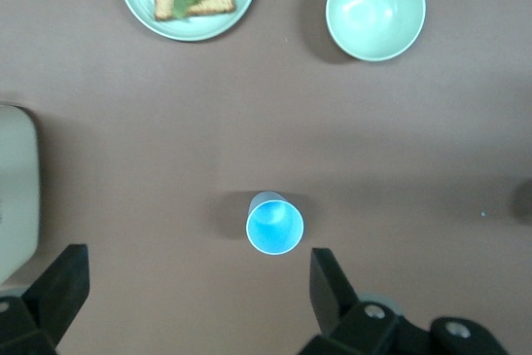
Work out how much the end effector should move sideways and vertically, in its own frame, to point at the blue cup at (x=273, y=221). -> 85 mm to the right, 118 mm down
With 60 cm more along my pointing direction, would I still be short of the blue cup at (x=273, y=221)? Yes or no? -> No
